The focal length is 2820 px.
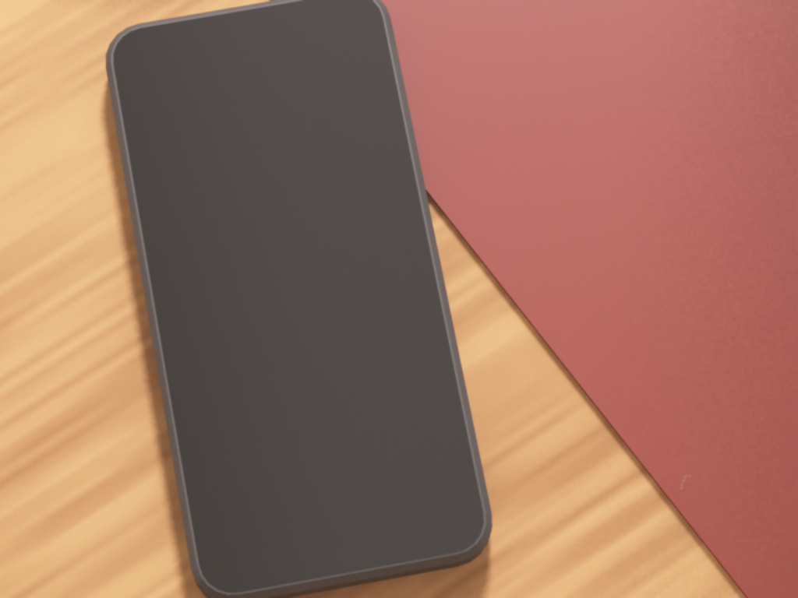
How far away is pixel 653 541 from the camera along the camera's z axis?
0.65 m

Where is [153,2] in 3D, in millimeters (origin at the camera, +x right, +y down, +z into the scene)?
(-60, -72, 688)

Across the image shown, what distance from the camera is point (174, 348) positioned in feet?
2.14

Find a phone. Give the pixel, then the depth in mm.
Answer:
(295, 299), 655 mm

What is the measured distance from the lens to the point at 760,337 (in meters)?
0.66

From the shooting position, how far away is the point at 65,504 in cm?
65.0

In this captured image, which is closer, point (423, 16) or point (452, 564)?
point (452, 564)

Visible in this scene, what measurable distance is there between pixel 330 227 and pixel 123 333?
5.5 cm

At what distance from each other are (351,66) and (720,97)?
0.09 meters

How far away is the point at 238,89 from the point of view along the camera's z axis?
0.67 meters

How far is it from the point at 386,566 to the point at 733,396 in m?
0.09

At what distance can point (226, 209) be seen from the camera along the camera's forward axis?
661mm

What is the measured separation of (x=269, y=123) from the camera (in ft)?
2.19

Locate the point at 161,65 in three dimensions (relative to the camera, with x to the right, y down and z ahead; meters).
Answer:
(-0.057, -0.056, 0.672)

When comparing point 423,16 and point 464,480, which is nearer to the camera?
point 464,480

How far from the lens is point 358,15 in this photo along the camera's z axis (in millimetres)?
676

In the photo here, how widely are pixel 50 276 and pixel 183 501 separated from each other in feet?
0.22
